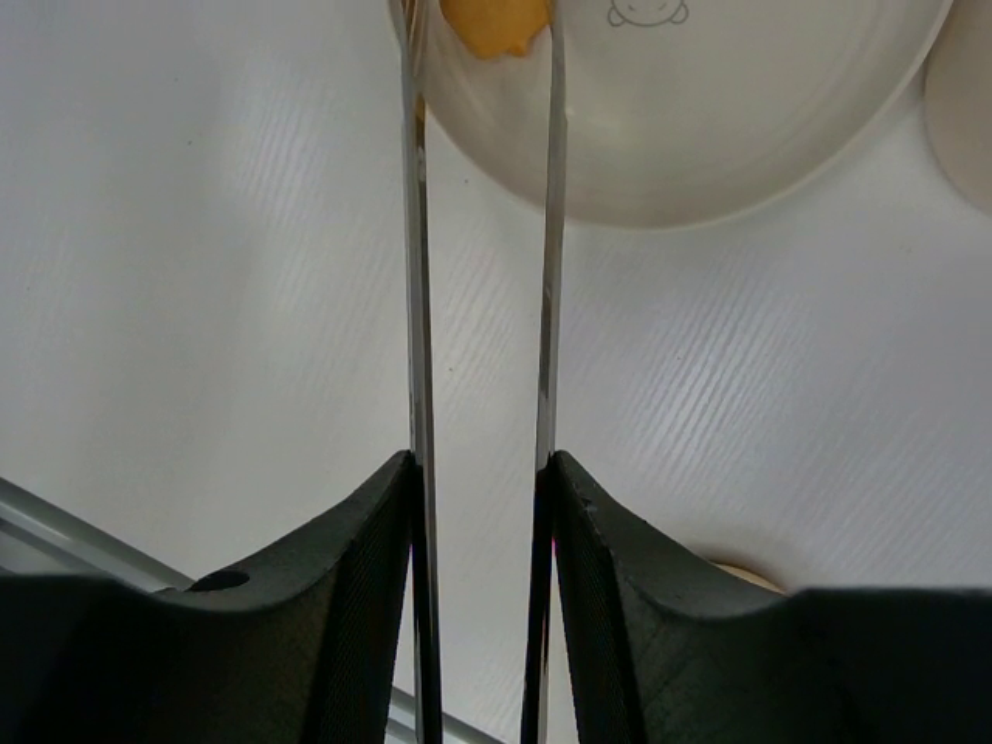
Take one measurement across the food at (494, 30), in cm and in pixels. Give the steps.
Real size: about 3.3 cm
Endpoints: (453, 30), (543, 30)
Size in pixels = 543 - 453 = 90 px
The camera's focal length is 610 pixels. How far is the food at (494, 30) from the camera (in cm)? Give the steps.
Depth = focal length * real size / size in pixels = 610 * 3.3 / 90 = 22.4 cm
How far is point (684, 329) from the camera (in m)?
0.261
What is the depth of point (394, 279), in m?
0.271
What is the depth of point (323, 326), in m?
0.281
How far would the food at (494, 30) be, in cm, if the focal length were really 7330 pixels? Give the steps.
Depth = focal length * real size / size in pixels = 7330 * 3.3 / 90 = 268.8 cm
